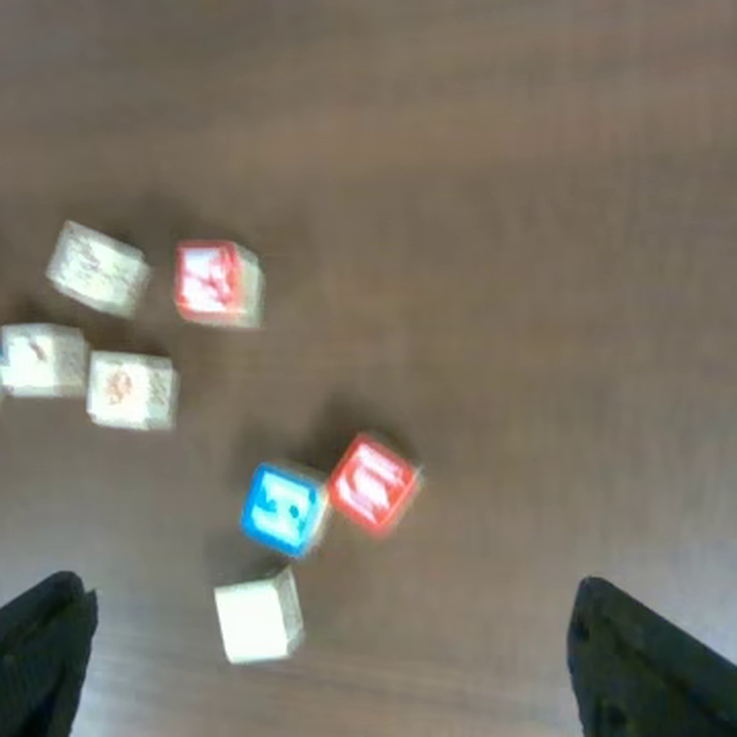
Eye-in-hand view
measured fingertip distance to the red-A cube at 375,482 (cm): 19.6
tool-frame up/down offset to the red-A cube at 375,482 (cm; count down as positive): 9.5
